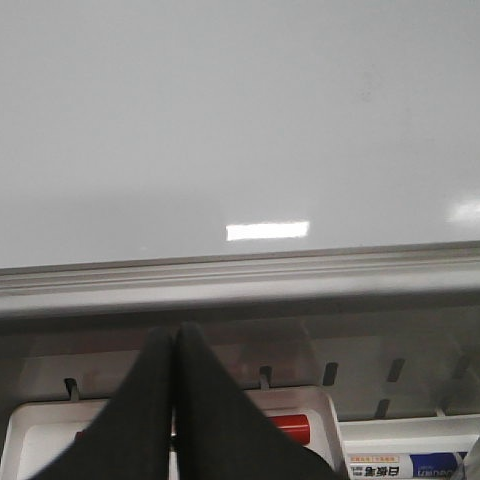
**Question:** Give me the depth of the rail near (172, 280).
**Answer:** 7.6 inches

**Question:** How far across, left or right, is the labelled box near (402, 464) from the jaws?
**Answer:** Right: 5.7 inches

**Question:** Please find the distance between the white tray near (31, 430) and the gripper's fingertips.
**Answer:** 9.2 inches

**Question:** After a 14 inches push forward along its pointing axis, is the end effector still shy of the labelled box near (402, 464)?
**Answer:** No

